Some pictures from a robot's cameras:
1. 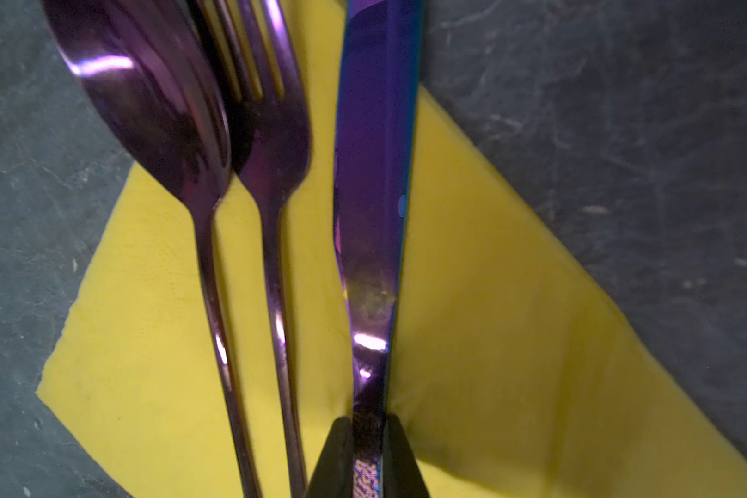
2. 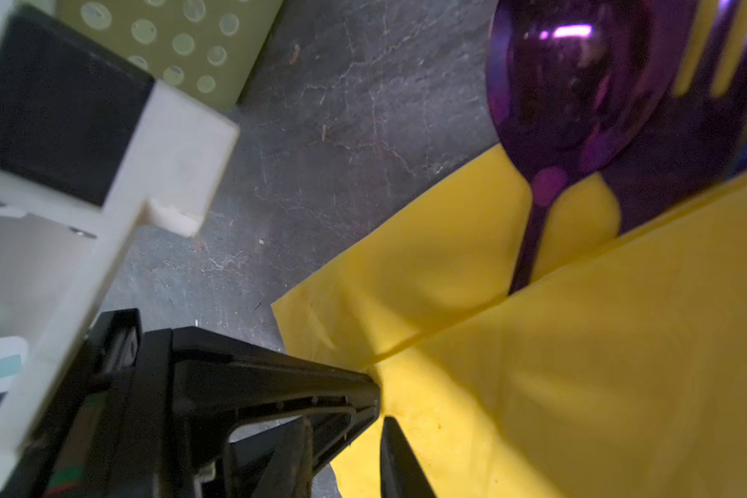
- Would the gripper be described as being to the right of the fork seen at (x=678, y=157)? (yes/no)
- No.
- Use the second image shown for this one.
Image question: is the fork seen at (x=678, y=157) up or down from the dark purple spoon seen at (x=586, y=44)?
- Down.
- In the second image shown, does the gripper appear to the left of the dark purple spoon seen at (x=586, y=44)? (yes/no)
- Yes.
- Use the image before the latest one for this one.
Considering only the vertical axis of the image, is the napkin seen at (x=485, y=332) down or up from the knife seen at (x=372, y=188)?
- Down.
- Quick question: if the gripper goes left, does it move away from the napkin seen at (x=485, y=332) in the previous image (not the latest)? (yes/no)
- Yes.
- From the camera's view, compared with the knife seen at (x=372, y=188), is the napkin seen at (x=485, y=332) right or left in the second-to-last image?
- Right.
